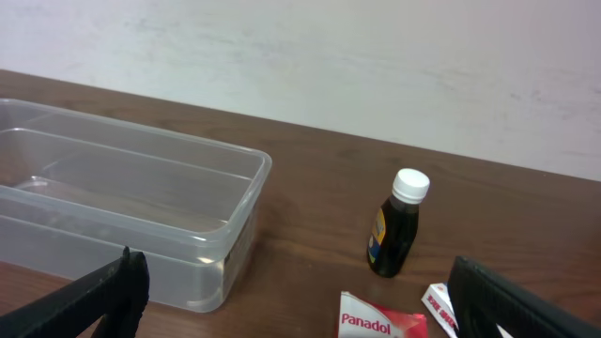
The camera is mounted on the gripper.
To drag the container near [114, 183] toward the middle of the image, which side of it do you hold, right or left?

right

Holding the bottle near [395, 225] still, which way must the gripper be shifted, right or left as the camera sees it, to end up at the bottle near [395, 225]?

right

